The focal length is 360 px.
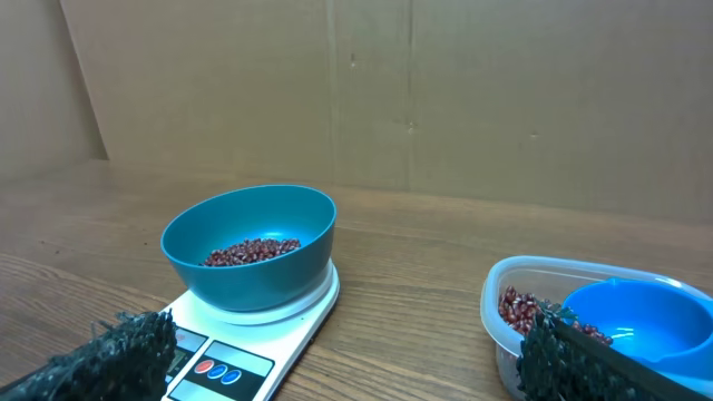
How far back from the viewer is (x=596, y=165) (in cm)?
53.0

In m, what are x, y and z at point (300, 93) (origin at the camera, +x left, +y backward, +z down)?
(0.098, -0.669, -0.196)

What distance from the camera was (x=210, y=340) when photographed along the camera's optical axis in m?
0.321

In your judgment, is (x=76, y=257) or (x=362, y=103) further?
(x=362, y=103)

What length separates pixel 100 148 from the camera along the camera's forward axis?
95.8 centimetres

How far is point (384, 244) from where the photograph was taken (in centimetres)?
49.6

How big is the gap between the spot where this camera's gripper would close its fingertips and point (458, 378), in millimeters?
248

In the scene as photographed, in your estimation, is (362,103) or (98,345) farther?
(362,103)

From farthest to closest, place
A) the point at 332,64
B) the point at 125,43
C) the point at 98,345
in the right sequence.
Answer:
the point at 125,43 → the point at 332,64 → the point at 98,345

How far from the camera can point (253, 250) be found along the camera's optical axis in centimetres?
38.8

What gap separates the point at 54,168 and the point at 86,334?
0.756 meters

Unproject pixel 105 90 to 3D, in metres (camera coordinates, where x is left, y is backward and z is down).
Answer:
(0.598, -0.862, -0.260)

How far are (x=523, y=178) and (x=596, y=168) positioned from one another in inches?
3.96

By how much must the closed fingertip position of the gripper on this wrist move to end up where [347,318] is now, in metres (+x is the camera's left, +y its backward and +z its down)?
(0.006, -0.274, 0.087)

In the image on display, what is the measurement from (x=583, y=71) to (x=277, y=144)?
20.83 inches

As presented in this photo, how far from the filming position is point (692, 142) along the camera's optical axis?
1.561 feet

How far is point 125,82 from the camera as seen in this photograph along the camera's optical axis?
0.825 metres

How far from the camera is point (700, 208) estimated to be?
49.9 centimetres

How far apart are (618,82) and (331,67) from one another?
0.428 m

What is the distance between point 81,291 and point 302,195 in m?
0.294

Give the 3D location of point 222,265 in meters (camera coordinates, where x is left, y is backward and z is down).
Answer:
(0.135, -0.370, 0.069)

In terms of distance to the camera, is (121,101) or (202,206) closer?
(202,206)

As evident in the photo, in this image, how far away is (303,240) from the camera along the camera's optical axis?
0.424 metres

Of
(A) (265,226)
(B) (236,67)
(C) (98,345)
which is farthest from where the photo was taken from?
(B) (236,67)

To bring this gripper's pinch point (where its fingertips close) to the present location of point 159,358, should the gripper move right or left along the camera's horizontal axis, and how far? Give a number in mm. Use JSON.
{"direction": "left", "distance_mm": 47}

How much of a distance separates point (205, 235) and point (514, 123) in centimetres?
46.6

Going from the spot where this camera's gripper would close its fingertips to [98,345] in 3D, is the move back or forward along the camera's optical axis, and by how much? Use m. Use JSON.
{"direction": "back", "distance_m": 0.022}
